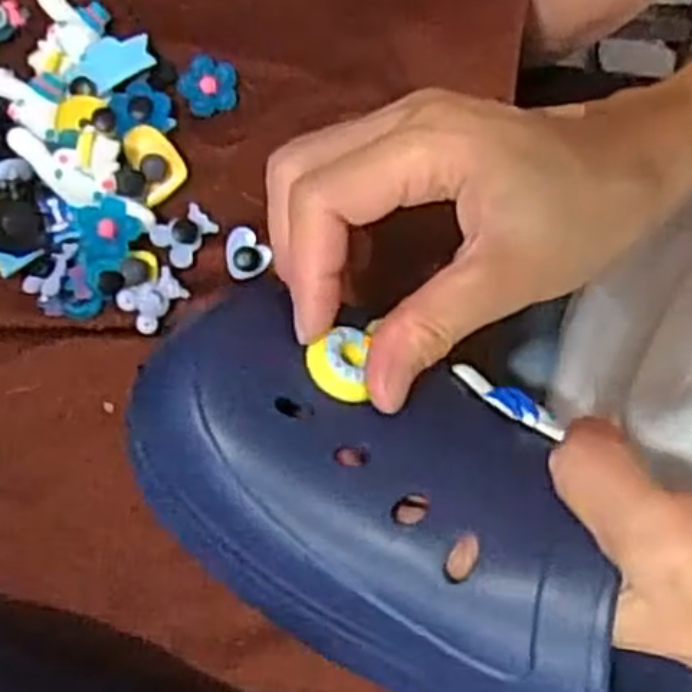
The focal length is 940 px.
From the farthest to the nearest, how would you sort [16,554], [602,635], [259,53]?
[259,53] → [16,554] → [602,635]

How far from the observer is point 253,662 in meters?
0.364

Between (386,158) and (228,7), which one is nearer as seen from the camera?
(386,158)

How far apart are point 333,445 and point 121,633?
150 millimetres

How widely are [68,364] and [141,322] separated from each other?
0.034 meters

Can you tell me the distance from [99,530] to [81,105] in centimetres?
17.5

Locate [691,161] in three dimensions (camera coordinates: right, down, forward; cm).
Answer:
(10.7, -5.7, 29.2)

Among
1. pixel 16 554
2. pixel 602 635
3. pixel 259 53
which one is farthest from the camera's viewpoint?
pixel 259 53

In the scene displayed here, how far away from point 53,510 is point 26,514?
11 millimetres

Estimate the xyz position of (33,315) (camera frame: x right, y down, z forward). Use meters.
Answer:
(-0.130, -0.012, 0.392)

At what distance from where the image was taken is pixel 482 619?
26.0cm

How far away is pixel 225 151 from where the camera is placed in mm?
411

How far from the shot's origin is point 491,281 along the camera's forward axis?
28.2cm

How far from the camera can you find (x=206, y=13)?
0.419m

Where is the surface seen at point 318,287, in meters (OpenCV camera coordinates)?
(-0.008, -0.017, 0.271)

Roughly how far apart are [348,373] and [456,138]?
0.073m

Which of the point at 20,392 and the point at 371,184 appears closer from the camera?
the point at 371,184

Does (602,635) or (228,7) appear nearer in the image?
(602,635)

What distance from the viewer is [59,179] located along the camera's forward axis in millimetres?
380

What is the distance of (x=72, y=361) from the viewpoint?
0.386 meters

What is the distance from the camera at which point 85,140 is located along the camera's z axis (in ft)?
1.244

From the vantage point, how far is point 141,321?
38.7cm

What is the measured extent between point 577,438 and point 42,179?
0.245 m
